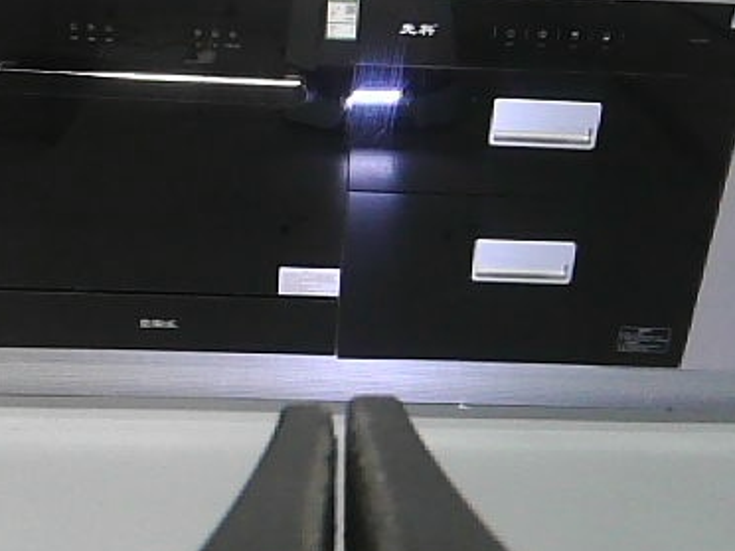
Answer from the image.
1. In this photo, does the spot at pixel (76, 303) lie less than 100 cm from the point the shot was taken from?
no
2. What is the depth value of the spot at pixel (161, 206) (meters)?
around 1.488 m
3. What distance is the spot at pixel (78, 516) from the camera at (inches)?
around 55.7 in
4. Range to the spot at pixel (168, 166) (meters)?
around 1.457 m
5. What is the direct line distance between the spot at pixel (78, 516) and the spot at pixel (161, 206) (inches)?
around 18.3 in
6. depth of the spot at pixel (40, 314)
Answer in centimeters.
around 156.7 cm
